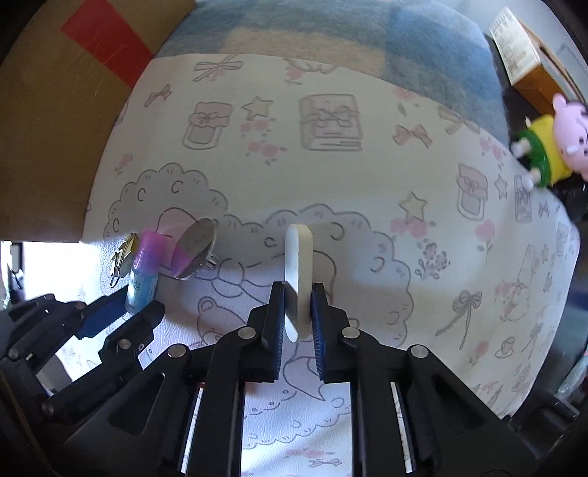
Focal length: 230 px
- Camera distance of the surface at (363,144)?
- Approximately 4.9 inches
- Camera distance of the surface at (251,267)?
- Approximately 5.0 inches
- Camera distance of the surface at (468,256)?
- Approximately 4.7 inches
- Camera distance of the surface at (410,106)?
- Approximately 4.9 inches
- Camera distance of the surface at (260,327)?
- Approximately 3.2 inches
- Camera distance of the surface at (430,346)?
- Approximately 4.7 inches
